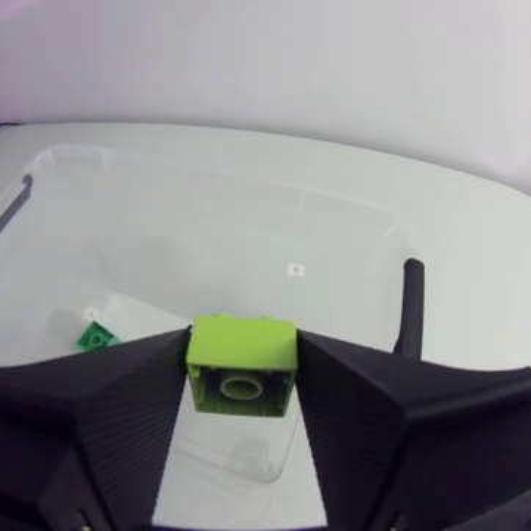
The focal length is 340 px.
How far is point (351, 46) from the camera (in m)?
0.41
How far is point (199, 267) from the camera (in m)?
0.27
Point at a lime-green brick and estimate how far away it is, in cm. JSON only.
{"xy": [242, 369], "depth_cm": 11.4}
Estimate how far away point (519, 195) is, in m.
0.46
